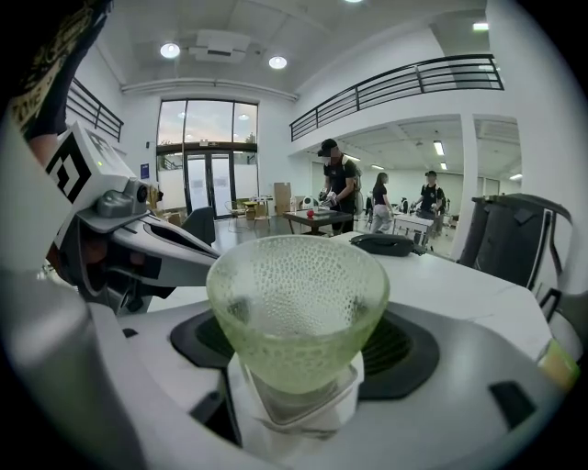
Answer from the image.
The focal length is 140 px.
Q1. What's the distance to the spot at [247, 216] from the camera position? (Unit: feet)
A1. 15.7 ft

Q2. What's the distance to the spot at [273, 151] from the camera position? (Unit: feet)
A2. 16.1 ft

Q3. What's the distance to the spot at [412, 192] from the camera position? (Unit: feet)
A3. 15.7 ft

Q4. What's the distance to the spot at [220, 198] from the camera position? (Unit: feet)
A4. 15.3 ft

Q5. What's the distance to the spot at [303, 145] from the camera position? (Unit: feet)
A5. 14.4 ft

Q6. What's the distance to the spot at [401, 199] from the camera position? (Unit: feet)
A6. 17.2 ft

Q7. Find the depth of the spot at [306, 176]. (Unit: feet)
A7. 19.3 ft

